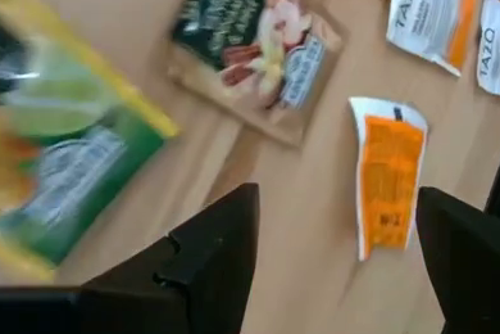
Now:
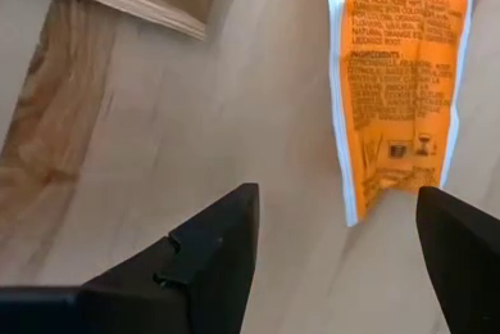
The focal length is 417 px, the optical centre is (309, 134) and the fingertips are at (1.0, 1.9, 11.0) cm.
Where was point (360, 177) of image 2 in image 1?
[367, 231]
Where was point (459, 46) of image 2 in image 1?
[418, 163]
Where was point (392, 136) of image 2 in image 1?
[382, 211]
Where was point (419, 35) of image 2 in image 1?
[399, 155]
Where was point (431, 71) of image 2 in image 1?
[404, 176]
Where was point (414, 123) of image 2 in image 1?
[394, 205]
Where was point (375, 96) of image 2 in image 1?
[376, 187]
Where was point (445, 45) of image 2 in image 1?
[411, 162]
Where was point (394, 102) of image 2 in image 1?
[385, 191]
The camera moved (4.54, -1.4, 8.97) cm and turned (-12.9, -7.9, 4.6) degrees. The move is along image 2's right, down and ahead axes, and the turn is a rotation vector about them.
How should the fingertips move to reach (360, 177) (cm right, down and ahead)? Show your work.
Match in image 1: (367, 231)
Lens distortion: small
Corrected for the turn = (367, 231) rotated by (12.9, 7.9, -4.6) degrees = (429, 130)
Parallax in x = 429 - 360 = 69 px
Pixels from centre = 429 - 309 = 120 px
Depth = (focal length * move right - pixels from centre * move ahead) / parallax = (417 * 4.54 - 120 * 8.97) / 69 = (1893.18 - 1076.4) / 69 = 816.78 / 69 = 11.8 cm
Right of the camera = (x - centre x) * depth / focal length = (360 - 309) * 11.8 / 417 = 1.4 cm
Down from the camera = (y - centre y) * depth / focal length = (177 - 134) * 11.8 / 417 = 1.2 cm
Offset = (right, down, depth) - fingertips = (1.4, 1.2, 11.8) - (1.0, 1.9, 11.0) = (0.4, -0.7, 0.8) cm
Between the fingers? maybe
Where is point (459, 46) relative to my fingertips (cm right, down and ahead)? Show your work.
Match in image 1: (418, 163)
Lens distortion: small
Corrected for the turn = (418, 163) rotated by (12.9, 7.9, -4.6) degrees = (482, 56)
Parallax in x = 482 - 459 = 23 px
Pixels from centre = 482 - 309 = 173 px
Depth = (focal length * move right - pixels from centre * move ahead) / parallax = (417 * 4.54 - 173 * 8.97) / 23 = (1893.18 - 1551.81) / 23 = 341.37 / 23 = 14.8 cm
Right of the camera = (x - centre x) * depth / focal length = (459 - 309) * 14.8 / 417 = 5.3 cm
Down from the camera = (y - centre y) * depth / focal length = (46 - 134) * 14.8 / 417 = -3.1 cm
Offset = (right, down, depth) - fingertips = (5.3, -3.1, 14.8) - (1.0, 1.9, 11.0) = (4.3, -5.0, 3.8) cm
Between the fingers? no
